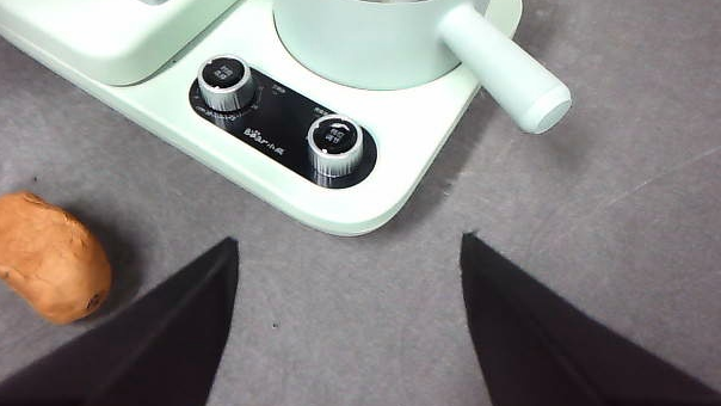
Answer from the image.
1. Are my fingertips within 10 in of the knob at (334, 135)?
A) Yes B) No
A
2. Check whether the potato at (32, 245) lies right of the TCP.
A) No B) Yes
A
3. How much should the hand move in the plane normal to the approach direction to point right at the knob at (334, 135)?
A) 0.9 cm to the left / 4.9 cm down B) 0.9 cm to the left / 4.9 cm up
A
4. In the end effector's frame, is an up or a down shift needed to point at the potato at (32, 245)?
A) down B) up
A
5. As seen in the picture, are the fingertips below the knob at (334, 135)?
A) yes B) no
A
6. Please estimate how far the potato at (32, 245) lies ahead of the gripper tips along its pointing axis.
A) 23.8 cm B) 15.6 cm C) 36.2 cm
B
